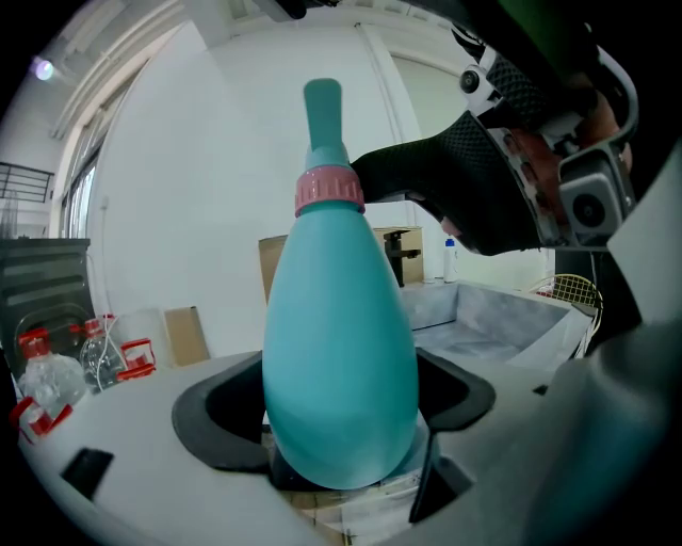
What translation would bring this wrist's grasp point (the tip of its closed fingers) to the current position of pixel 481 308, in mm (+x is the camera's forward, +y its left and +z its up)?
(264, -389, -52)

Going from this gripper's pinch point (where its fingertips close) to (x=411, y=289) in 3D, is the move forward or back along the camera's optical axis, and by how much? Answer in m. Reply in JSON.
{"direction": "forward", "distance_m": 0.355}

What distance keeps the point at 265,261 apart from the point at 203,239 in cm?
31.2

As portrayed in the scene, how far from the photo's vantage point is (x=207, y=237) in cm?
54.3

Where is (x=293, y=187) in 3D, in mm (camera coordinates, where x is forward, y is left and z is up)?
(561, 187, 324)

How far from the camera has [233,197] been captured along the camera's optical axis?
539mm

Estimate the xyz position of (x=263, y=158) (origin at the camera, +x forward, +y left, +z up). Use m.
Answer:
(0.535, 0.318, 0.459)

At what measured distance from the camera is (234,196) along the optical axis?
0.539m

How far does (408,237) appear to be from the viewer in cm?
58.7

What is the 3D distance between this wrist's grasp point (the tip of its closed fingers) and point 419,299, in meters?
0.412

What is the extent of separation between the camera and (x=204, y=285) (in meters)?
0.561

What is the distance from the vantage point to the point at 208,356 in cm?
57.8

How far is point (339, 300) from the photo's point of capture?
0.064 m

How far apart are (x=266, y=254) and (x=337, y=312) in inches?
22.69

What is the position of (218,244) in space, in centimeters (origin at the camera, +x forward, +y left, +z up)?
(55.1, 49.5, 10.9)

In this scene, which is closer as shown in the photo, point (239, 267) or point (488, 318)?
point (488, 318)

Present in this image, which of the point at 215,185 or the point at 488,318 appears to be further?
the point at 215,185

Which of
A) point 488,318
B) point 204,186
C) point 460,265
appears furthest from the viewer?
point 460,265

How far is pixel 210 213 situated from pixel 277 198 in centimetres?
29.9

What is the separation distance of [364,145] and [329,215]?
0.717 meters

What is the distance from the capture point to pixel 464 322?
0.439 meters

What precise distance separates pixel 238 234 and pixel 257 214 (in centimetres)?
10.7

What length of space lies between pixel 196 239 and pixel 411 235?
885 millimetres

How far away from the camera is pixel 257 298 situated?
58.4 centimetres

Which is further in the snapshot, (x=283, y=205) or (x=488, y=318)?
(x=283, y=205)

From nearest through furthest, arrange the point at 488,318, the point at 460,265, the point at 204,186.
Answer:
1. the point at 488,318
2. the point at 204,186
3. the point at 460,265

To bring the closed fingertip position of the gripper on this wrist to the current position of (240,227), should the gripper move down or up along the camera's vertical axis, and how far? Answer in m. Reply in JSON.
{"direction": "up", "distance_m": 0.225}
